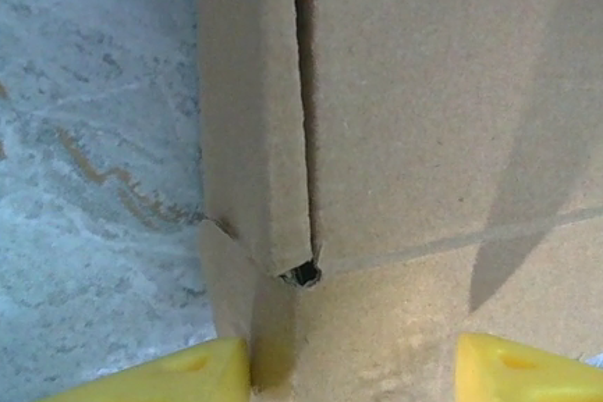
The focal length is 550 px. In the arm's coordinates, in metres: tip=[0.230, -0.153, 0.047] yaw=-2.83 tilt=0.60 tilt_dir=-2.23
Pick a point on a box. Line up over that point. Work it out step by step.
Box: pixel (492, 47)
Spot straight below the gripper: (350, 364)
Gap right in the image ≈ 0.020 m
Gap up in the image ≈ 0.052 m
Image right, in the arm's axes = (cos(yaw), sin(yaw)) = (cos(-2.83), sin(-2.83)) = (-0.952, -0.307)
Image up, in the arm's axes = (-sin(yaw), cos(yaw)) = (0.307, -0.952)
Move = gap right × image right + gap up × image up = 0.020 × (-0.952, -0.307) + 0.052 × (0.307, -0.952) = (-0.003, -0.056) m
New position = tip + move = (0.230, -0.153) + (-0.003, -0.056) = (0.227, -0.209) m
Length of the move = √((-0.003)² + (-0.056)²) = 0.056 m
Already lined up (within 0.02 m)? 0.056 ≥ 0.02, so no
